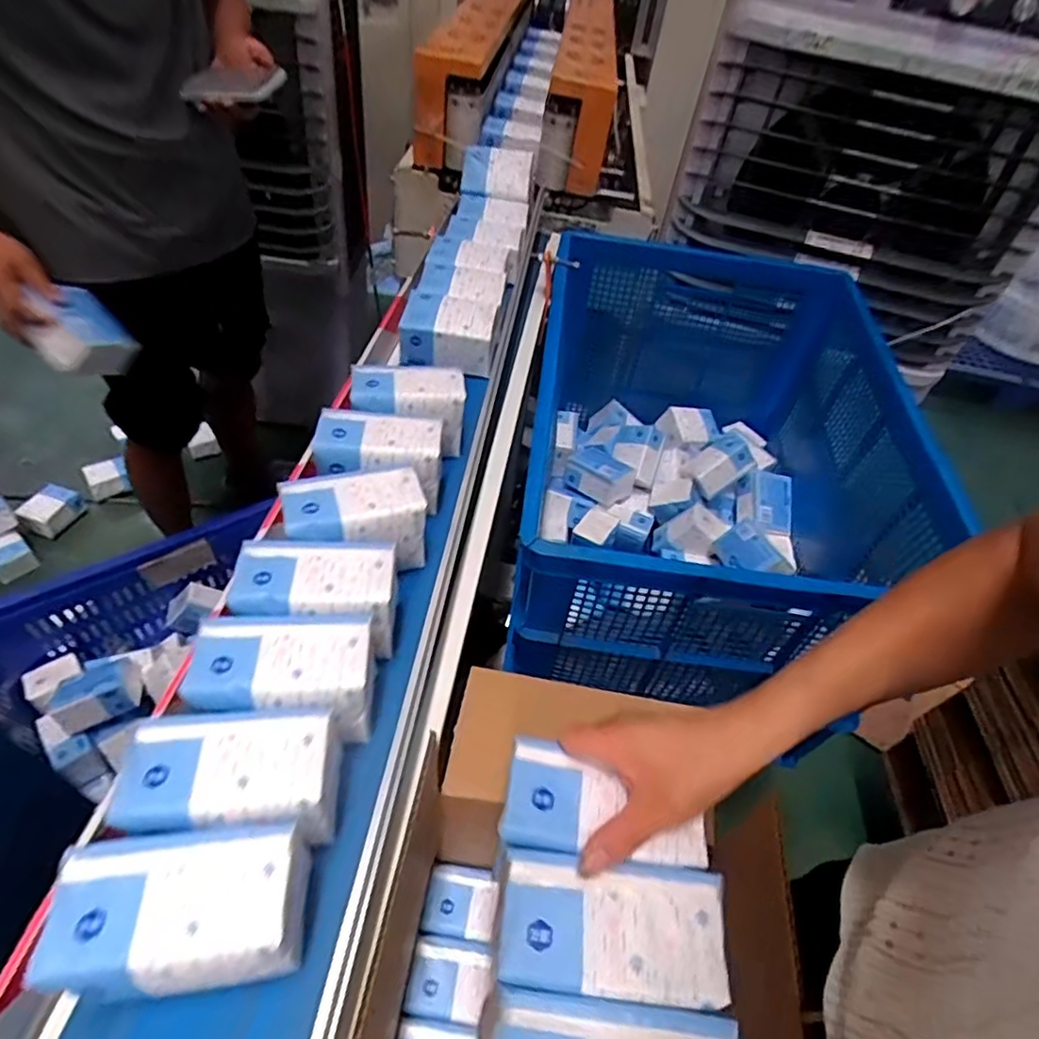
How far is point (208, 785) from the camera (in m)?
0.374
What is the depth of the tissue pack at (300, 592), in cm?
51.1
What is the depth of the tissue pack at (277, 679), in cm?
46.3
